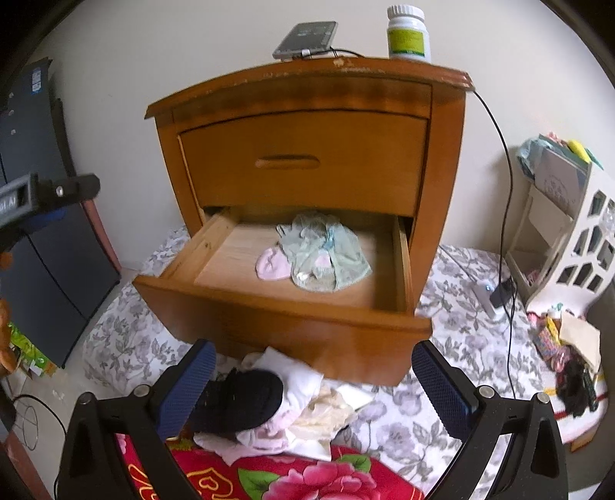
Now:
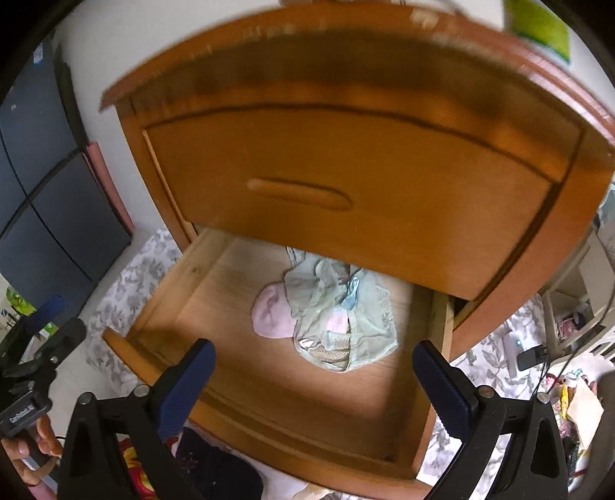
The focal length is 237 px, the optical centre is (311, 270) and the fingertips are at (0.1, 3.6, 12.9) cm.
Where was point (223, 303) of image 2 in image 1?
[231, 266]
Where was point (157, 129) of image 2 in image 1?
[188, 134]
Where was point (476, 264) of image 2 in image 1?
[403, 184]
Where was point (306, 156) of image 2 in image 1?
[291, 138]
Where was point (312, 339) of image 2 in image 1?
[306, 272]
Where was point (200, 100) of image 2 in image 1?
[225, 112]
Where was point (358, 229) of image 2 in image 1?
[325, 178]
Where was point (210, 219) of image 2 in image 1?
[225, 195]
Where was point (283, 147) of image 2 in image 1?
[278, 136]
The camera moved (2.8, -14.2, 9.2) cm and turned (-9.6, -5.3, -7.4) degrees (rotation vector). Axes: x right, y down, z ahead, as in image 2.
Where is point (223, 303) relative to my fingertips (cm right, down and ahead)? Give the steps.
Match in image 1: (231, 266)
Lens distortion: small
Corrected for the turn = (231, 266) rotated by (9.6, 5.3, 7.4) degrees = (257, 218)
Disparity in y = 218 − 303 = -85 px
Pixels from centre = 218 − 270 = -52 px
Depth = (focal length × move down − pixels from centre × move ahead) ÷ disparity = (237 × (-14.2) − (-52) × 9.2) ÷ (-85) = (-3365.4 − (-478.4)) ÷ (-85) = -2887 ÷ (-85) = 34.0 cm
Right of the camera ≈ -13.5 cm
Down from the camera ≈ 4.9 cm
Offset = (right, down, depth) − fingertips = (-13.5, 4.9, 34.0) − (0.1, 3.6, 12.9) = (-13.6, 1.3, 21.1) cm
Would closing now pinch that exact spot? no
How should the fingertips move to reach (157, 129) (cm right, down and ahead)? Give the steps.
Match in image 1: (188, 134)
Lens distortion: too large to triangulate
Estimated depth ≈ 17.8 cm
Right of the camera ≈ -16.5 cm
Down from the camera ≈ -15.1 cm
Offset = (right, down, depth) − fingertips = (-16.5, -15.1, 17.8) − (0.1, 3.6, 12.9) = (-16.6, -18.7, 4.9) cm
Would closing now pinch that exact spot? no
